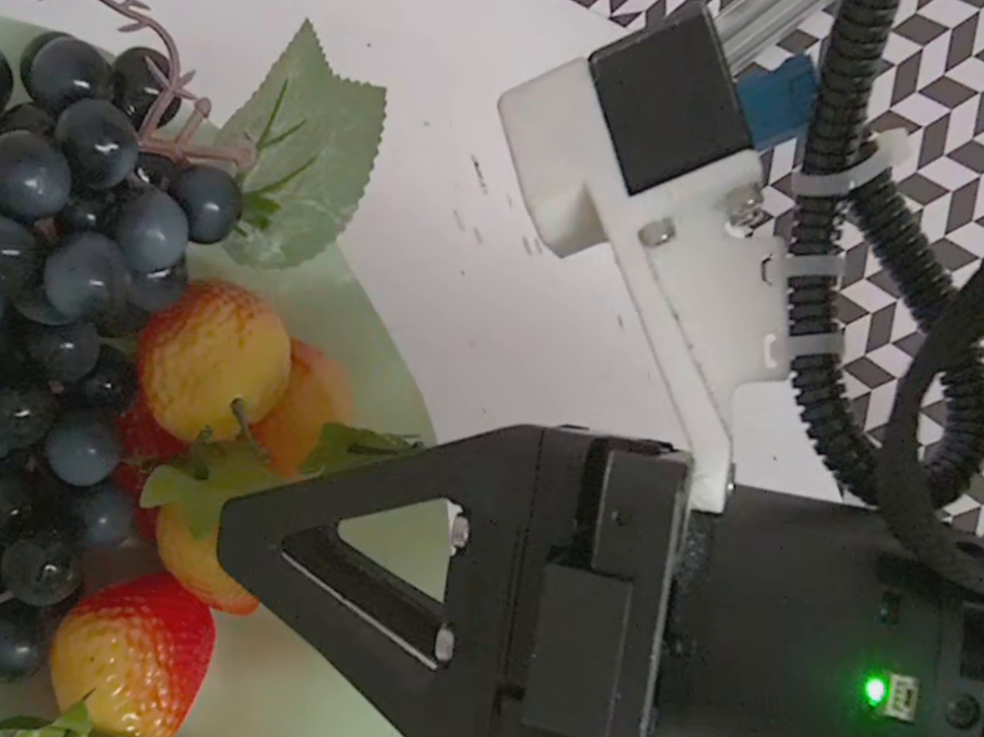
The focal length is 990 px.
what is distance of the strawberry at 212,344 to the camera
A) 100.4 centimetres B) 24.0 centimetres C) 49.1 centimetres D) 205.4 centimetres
B) 24.0 centimetres

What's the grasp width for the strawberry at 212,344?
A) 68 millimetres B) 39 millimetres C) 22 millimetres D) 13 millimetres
B) 39 millimetres

